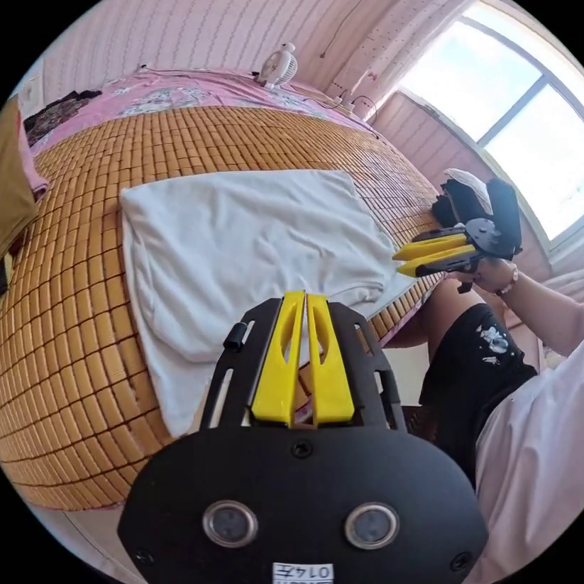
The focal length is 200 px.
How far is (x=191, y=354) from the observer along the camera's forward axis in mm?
209

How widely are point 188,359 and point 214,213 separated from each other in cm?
22.4

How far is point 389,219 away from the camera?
488mm

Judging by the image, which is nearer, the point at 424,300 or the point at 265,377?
the point at 265,377

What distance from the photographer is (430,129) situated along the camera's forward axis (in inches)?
42.25

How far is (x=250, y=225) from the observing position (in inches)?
12.35

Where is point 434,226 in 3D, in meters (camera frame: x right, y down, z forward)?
(0.535, -0.253, 0.613)

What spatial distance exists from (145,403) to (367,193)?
0.648m

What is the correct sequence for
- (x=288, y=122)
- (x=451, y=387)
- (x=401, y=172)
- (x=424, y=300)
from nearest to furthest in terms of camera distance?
(x=451, y=387), (x=424, y=300), (x=288, y=122), (x=401, y=172)

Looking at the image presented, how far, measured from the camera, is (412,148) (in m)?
1.285

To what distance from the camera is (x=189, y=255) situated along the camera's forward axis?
257 mm

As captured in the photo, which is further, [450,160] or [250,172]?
[450,160]

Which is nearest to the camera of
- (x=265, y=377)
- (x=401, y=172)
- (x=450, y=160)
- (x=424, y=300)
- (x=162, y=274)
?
(x=265, y=377)

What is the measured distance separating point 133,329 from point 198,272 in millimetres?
111

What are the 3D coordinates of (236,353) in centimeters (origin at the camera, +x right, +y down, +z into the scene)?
(-2.4, 2.6, 8.1)

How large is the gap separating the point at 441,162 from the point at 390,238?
1.542m

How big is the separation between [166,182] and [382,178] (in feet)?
2.255

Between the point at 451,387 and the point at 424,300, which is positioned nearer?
the point at 451,387

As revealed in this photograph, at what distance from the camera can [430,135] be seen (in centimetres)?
109.8

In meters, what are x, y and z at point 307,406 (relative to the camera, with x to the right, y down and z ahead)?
(0.017, 0.141, 0.224)

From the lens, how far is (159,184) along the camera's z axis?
0.287m

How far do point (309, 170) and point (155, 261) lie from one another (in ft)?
1.328

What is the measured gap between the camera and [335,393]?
0.065m
